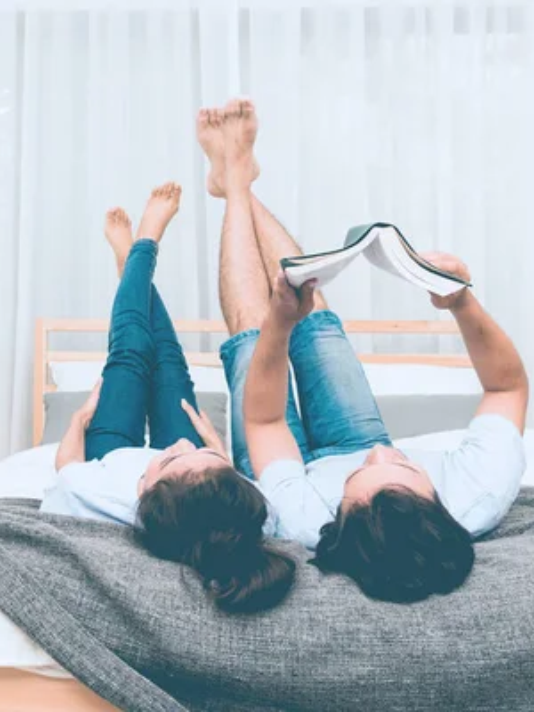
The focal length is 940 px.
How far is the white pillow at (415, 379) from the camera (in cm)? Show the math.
Opposite edges: (367, 378), (478, 380)
Real span ~ 34.4 cm
Apparent span = sqrt((478 - 367)**2 + (380 - 378)**2) = 111 px
Distance from the camera = focal length * real span / apparent span = 940 * 34.4 / 111 = 291.3 cm
